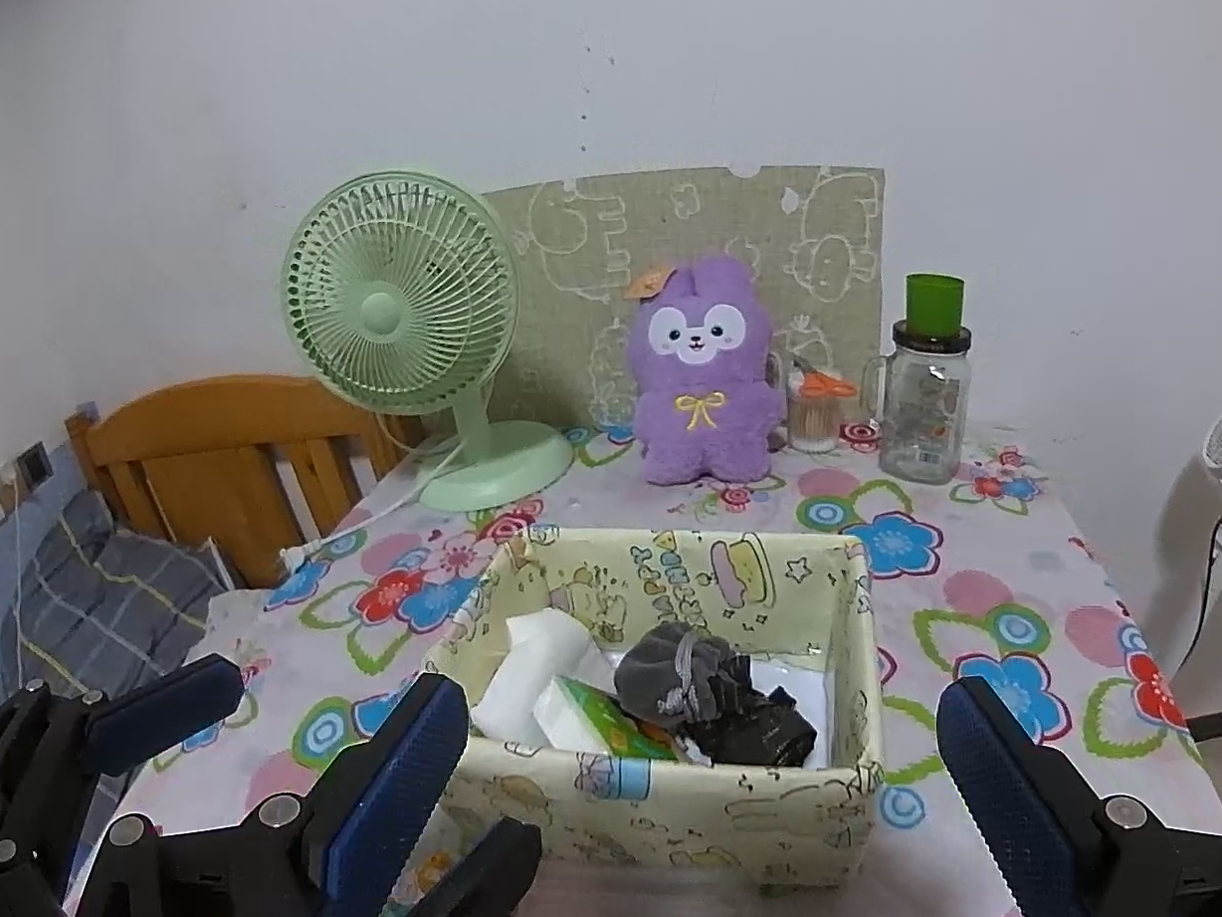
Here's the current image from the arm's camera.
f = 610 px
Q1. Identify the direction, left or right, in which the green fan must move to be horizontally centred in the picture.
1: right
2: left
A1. 1: right

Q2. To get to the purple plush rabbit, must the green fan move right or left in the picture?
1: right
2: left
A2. 1: right

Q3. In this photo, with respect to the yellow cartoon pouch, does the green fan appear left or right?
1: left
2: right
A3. 1: left

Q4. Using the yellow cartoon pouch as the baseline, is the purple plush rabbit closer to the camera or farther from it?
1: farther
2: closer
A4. 1: farther

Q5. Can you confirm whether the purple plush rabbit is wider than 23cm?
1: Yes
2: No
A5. 2: No

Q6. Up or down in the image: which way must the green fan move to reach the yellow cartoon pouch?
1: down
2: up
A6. 1: down

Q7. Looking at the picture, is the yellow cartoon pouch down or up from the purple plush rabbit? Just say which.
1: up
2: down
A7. 2: down

